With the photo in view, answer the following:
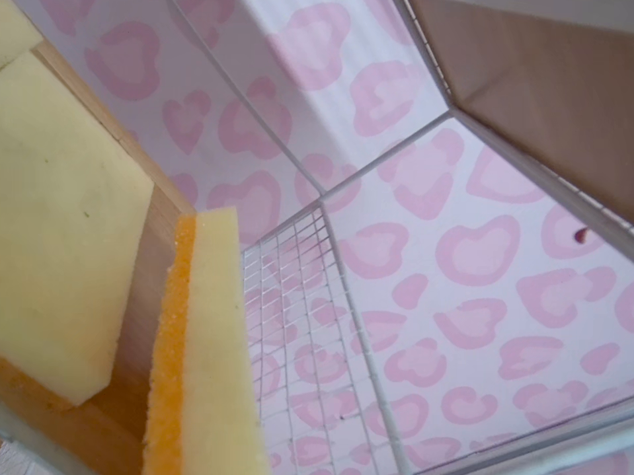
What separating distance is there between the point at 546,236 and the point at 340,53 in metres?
0.247

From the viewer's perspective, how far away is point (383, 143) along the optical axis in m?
0.427

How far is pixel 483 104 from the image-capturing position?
0.226 metres

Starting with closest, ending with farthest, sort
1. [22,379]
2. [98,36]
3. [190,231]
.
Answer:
[22,379] → [190,231] → [98,36]

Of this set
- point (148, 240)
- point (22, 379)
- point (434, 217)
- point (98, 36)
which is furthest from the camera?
point (434, 217)

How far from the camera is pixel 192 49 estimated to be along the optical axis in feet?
1.233

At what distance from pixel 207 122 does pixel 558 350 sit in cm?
41.6

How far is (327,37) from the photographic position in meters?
0.390

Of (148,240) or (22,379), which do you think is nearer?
(22,379)

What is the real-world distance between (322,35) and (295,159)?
9.4 centimetres

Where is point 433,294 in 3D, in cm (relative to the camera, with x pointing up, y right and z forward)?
(-5.7, 11.0, 48.7)

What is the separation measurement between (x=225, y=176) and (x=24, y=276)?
32.6cm

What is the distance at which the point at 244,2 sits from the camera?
37.1cm

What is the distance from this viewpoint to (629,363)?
53.2 cm

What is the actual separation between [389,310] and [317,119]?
0.655ft

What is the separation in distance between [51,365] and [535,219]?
449mm

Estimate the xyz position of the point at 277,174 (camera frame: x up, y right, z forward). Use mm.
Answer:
(53, -41, 425)

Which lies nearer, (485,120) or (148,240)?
(148,240)

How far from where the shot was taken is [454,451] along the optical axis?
0.575m

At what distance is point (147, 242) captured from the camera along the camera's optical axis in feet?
0.576

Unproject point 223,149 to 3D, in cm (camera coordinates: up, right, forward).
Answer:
(7.4, -8.8, 41.0)

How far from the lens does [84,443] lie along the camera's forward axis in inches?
4.37

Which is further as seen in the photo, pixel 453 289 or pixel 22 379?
pixel 453 289
